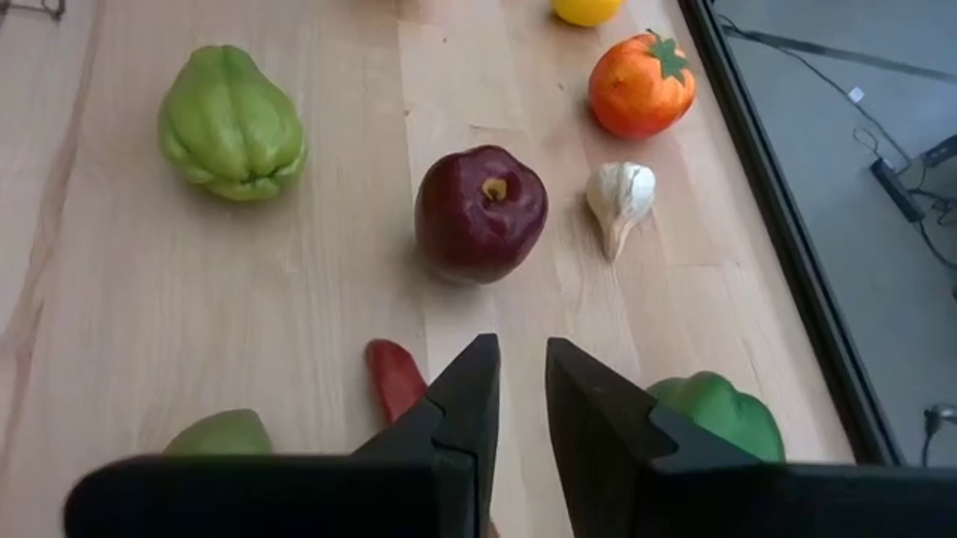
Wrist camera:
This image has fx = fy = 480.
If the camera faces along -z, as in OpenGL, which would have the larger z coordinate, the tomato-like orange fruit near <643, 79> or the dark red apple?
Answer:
The dark red apple.
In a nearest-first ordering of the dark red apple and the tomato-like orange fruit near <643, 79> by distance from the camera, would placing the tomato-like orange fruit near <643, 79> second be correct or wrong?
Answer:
Correct.
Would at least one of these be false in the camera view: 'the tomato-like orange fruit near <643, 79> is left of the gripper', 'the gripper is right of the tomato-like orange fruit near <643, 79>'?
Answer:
Yes.
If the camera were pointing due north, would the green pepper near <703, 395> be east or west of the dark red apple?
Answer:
East.
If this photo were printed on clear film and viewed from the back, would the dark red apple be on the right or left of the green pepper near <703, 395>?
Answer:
Right.
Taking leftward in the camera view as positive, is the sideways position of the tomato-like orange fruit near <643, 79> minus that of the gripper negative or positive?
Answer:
Negative.
